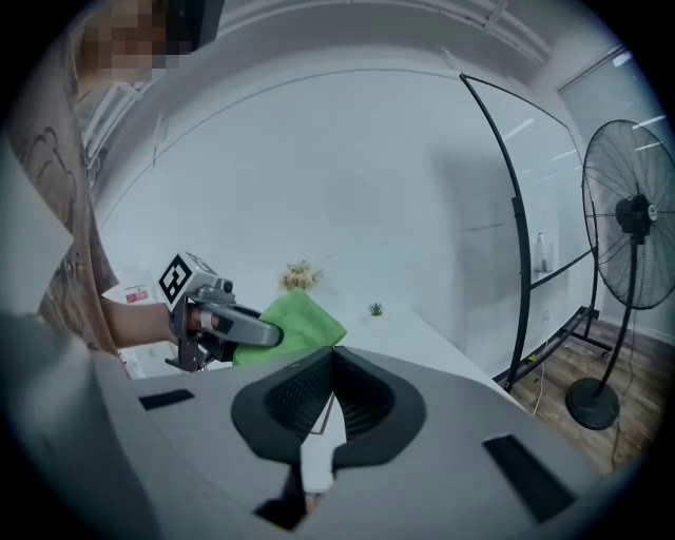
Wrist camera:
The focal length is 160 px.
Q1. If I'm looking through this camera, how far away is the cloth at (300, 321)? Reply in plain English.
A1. Looking through the camera, the cloth at (300, 321) is about 18.8 cm away.

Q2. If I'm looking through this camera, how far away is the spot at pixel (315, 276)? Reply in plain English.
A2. Looking through the camera, the spot at pixel (315, 276) is about 69.6 cm away.

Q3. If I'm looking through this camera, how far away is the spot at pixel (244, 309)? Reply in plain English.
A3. Looking through the camera, the spot at pixel (244, 309) is about 22.7 cm away.

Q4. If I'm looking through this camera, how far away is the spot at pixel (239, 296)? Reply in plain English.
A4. Looking through the camera, the spot at pixel (239, 296) is about 73.1 cm away.

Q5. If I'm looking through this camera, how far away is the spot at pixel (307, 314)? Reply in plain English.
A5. Looking through the camera, the spot at pixel (307, 314) is about 18.9 cm away.

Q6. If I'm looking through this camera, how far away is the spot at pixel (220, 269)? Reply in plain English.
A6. Looking through the camera, the spot at pixel (220, 269) is about 72.6 cm away.

